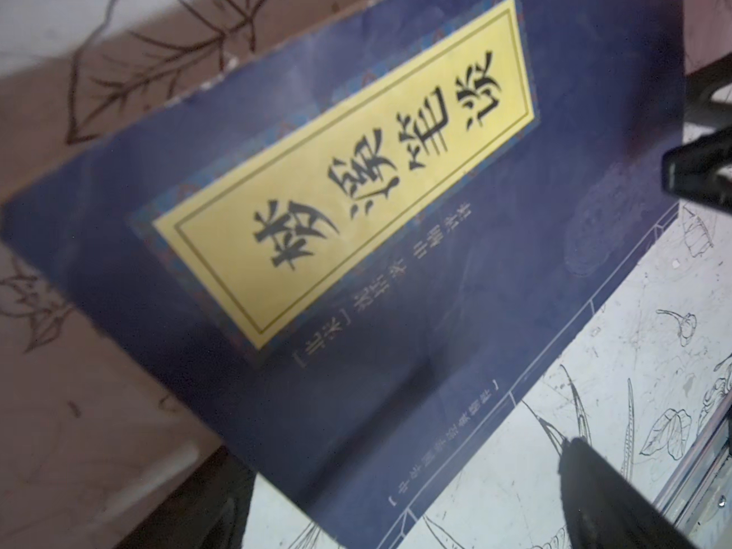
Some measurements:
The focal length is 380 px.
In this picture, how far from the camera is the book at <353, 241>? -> About 3.3 in.
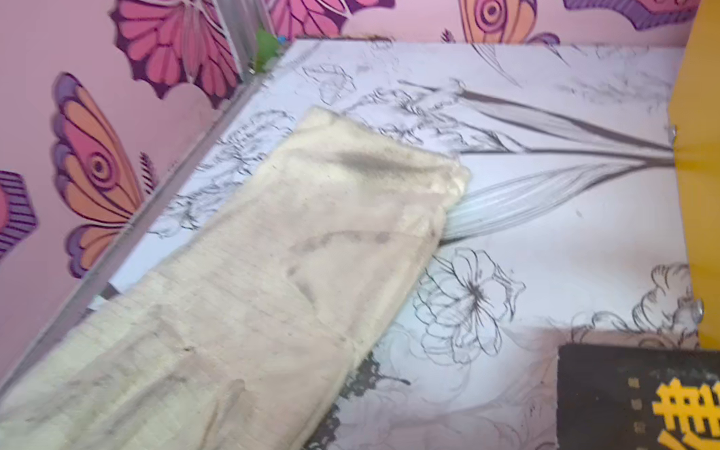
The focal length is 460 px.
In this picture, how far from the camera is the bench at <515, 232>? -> About 9.7 in.
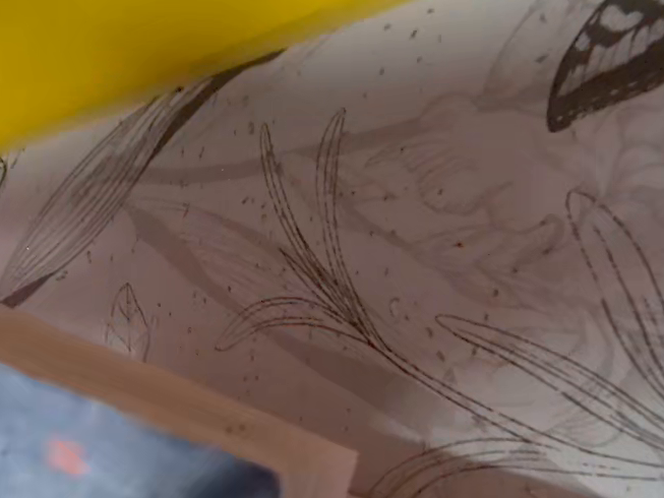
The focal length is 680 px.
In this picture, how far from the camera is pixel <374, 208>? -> About 7.9 in.
